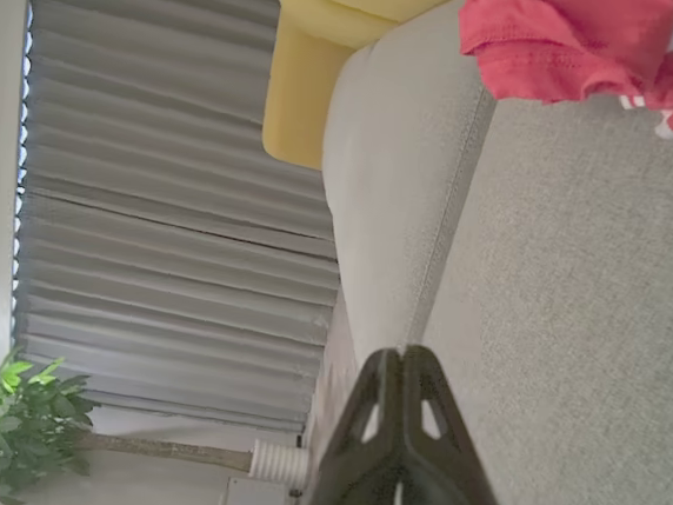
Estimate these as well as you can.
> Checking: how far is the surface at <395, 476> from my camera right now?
In this image, the depth of the surface at <395, 476> is roughly 0.07 metres.
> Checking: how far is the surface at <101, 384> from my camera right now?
In this image, the depth of the surface at <101, 384> is roughly 4.13 metres.
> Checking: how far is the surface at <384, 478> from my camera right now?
In this image, the depth of the surface at <384, 478> is roughly 0.07 metres.
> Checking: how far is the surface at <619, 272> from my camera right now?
In this image, the depth of the surface at <619, 272> is roughly 0.19 metres.
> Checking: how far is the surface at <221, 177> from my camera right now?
In this image, the depth of the surface at <221, 177> is roughly 3.75 metres.
